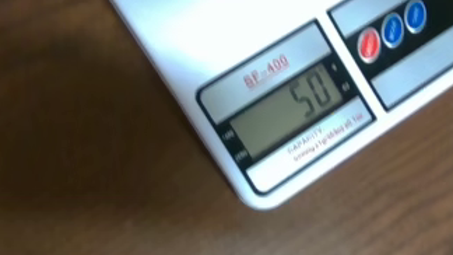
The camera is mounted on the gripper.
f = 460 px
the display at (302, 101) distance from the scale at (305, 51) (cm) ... 2
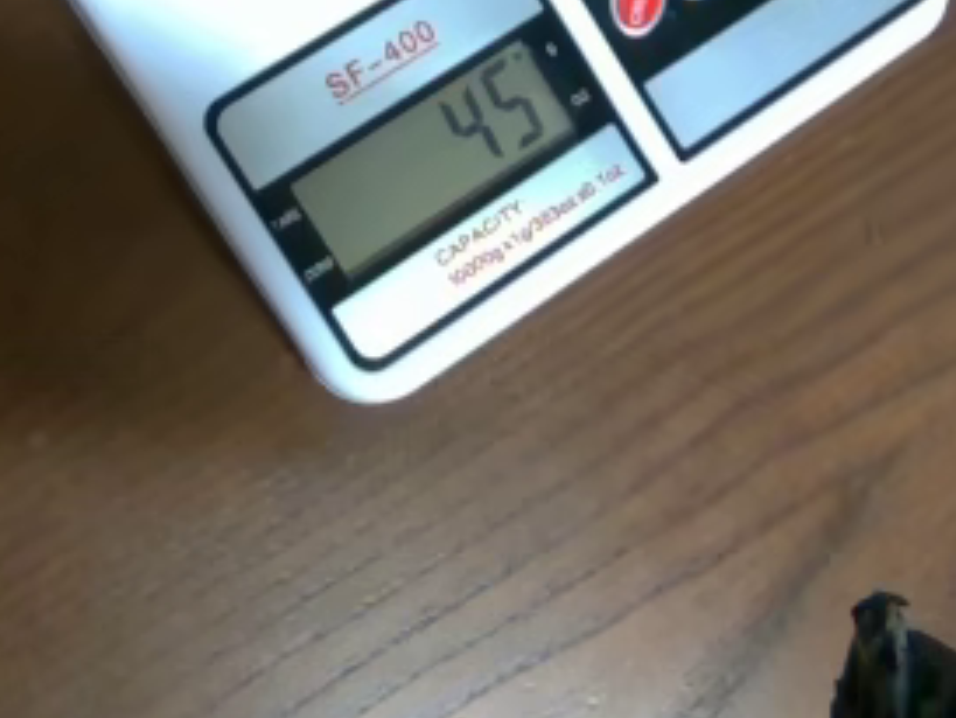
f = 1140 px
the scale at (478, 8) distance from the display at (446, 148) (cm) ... 3
